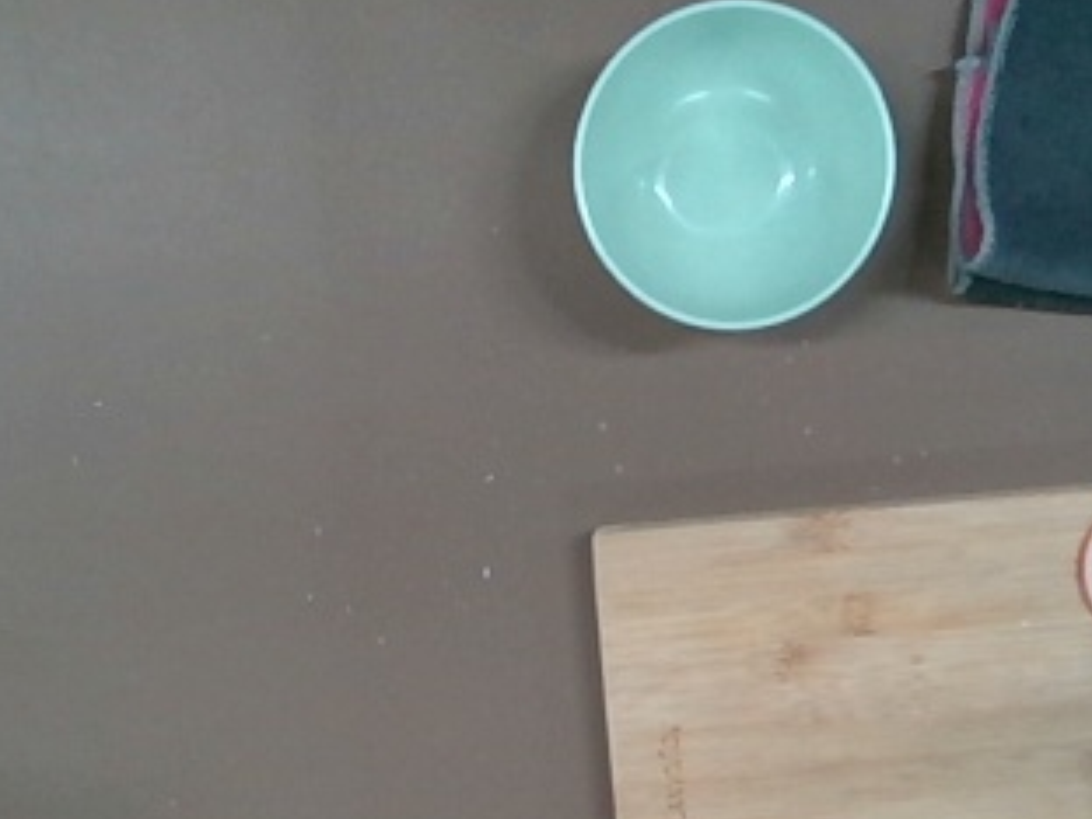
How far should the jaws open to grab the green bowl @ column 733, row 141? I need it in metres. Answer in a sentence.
A grasp on the green bowl @ column 733, row 141 requires a jaw opening of about 0.119 metres.
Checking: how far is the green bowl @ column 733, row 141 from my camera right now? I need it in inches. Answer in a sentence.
From where the picture was taken, the green bowl @ column 733, row 141 is about 21.2 inches away.
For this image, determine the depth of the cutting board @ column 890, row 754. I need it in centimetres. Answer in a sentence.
In camera coordinates, the cutting board @ column 890, row 754 has a depth of 58.7 centimetres.
